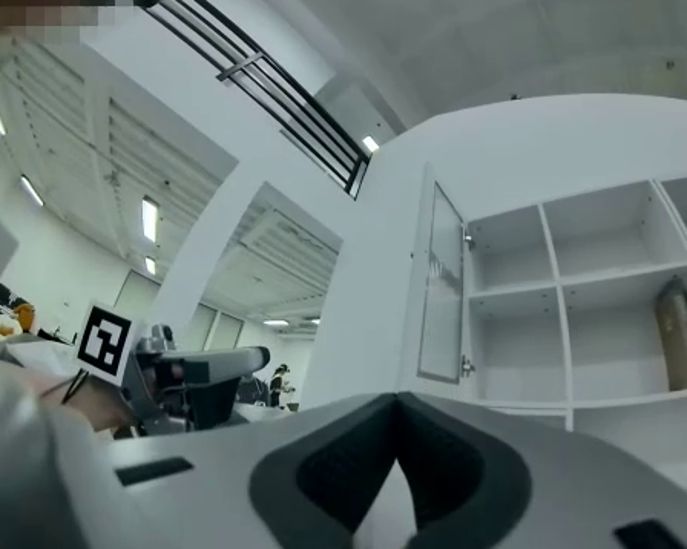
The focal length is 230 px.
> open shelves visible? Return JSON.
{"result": true}
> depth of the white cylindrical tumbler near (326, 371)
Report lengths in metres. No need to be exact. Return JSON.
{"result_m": null}
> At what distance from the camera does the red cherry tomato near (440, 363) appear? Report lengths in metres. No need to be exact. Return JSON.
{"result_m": null}
